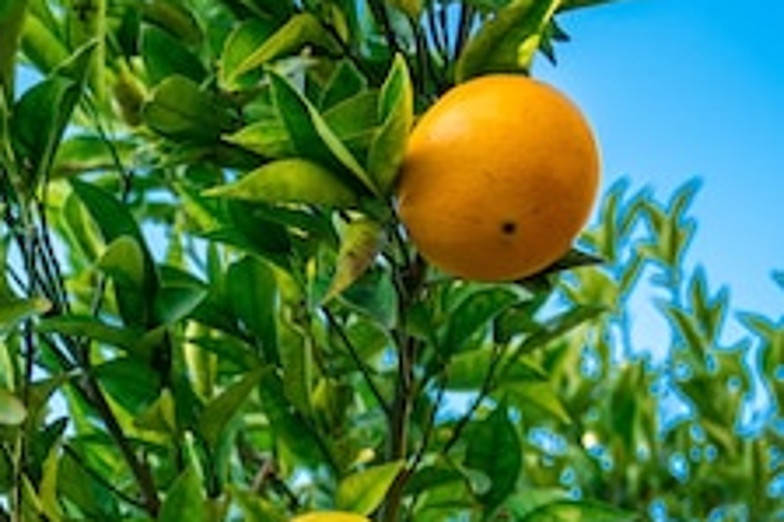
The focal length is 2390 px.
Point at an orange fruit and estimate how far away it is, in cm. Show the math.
Position in the image: (498, 180)
Endpoints: (442, 268), (554, 89)
Size in the image = √((554 - 442)² + (268 - 89)²) = 211 px
True size ≈ 7.8 cm
Depth = focal length · true size / size in the image = 2390 · 7.8 / 211 = 88.4 cm
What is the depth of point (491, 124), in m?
0.875
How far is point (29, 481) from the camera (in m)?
0.906
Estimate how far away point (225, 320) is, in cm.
107.3
